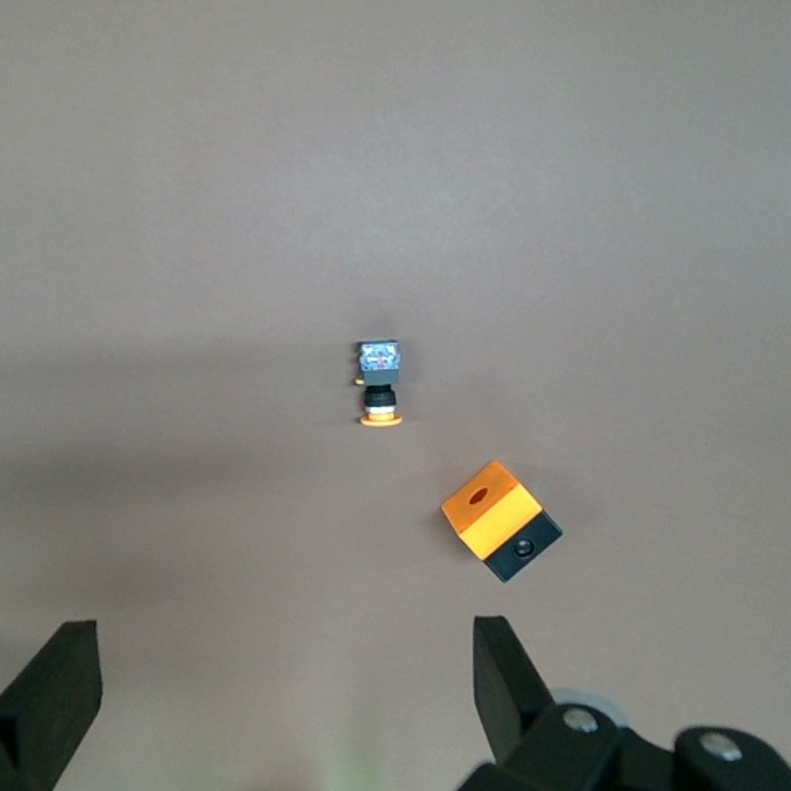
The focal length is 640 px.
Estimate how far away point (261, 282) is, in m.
0.578
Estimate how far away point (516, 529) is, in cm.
56.1
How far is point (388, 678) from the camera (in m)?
0.667
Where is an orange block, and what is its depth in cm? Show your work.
Pixel: (491, 506)
Endpoints: (460, 535), (520, 483)
Span in pixels = sqrt((520 - 460)**2 + (535 - 483)**2) = 79 px
Physical span ~ 6.9 cm
Distance = focal length * physical span / span in pixels = 640 * 6.9 / 79 = 55.9 cm
